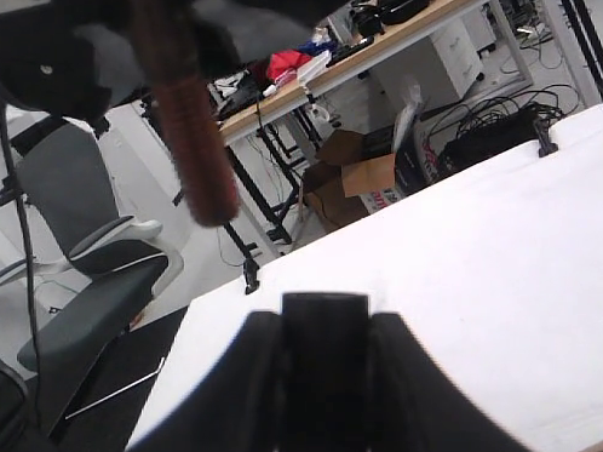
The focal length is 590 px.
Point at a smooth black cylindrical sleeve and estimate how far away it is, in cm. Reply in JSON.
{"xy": [323, 393], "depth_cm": 10.8}
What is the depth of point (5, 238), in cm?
265.8
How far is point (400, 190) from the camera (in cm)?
215.3
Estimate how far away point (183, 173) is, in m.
0.100
